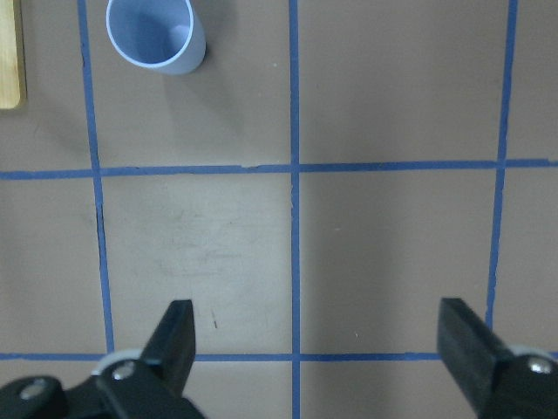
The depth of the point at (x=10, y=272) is 51.3 centimeters.
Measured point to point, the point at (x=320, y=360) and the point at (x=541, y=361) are 45.0 centimeters apart.
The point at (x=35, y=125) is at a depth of 48.0 centimeters.
